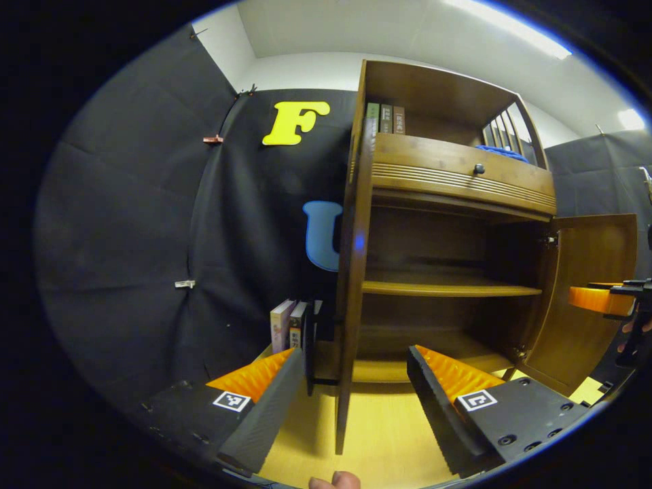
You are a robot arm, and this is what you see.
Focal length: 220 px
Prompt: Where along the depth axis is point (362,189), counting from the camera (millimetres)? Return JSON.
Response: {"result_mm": 150}

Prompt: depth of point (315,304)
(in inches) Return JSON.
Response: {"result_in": 26}

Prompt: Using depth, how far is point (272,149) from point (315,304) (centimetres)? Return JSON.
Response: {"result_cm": 76}

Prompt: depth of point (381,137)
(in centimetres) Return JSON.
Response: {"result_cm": 42}

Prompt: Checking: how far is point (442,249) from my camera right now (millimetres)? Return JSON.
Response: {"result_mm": 726}

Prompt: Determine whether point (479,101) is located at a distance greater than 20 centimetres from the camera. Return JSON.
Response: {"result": true}

